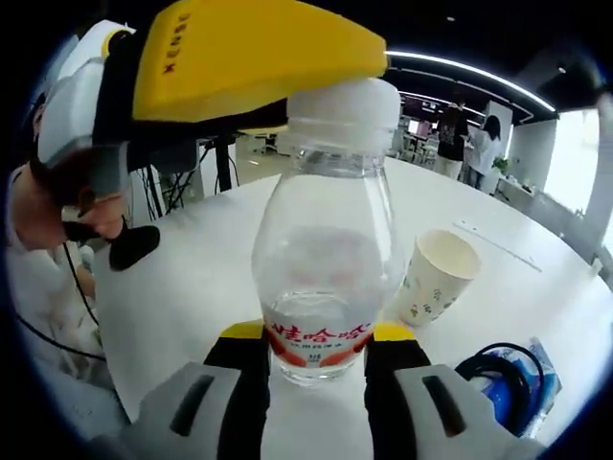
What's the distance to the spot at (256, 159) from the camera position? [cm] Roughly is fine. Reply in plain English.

Around 349 centimeters.

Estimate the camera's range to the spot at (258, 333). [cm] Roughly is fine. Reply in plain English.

The spot at (258, 333) sits about 9 centimeters away.

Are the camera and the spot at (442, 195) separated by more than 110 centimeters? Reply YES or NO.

NO

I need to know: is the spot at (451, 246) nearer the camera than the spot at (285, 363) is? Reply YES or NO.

NO

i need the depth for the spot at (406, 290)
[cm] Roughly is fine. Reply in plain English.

I'd say 17 centimeters.

